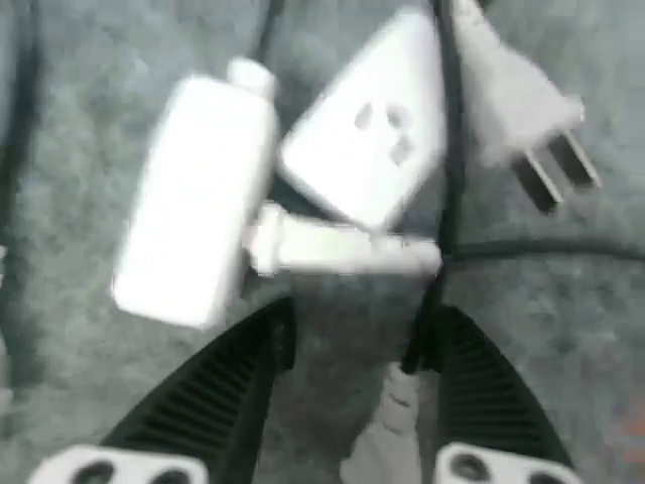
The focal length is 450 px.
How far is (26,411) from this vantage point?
0.363 ft

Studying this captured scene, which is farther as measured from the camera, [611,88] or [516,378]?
[611,88]

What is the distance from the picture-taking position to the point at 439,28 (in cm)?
10.8

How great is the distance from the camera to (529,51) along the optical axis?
132mm

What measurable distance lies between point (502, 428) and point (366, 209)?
52 millimetres

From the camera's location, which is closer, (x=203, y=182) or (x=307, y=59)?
(x=203, y=182)

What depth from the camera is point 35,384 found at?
4.36 inches

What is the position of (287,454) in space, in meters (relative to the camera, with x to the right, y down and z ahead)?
(-0.012, 0.058, 0.124)

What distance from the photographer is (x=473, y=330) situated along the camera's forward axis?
0.114 meters

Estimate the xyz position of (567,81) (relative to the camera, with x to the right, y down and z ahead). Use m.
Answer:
(0.070, -0.048, 0.135)

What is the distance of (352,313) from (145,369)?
0.055 m

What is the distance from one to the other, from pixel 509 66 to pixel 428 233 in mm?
47

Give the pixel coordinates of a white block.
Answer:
(197, 201)

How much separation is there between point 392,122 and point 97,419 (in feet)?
0.338

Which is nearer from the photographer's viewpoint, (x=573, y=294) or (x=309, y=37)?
(x=309, y=37)

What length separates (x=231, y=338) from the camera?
0.105 metres

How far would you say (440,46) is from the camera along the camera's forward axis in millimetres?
108

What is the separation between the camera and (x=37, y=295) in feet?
0.360
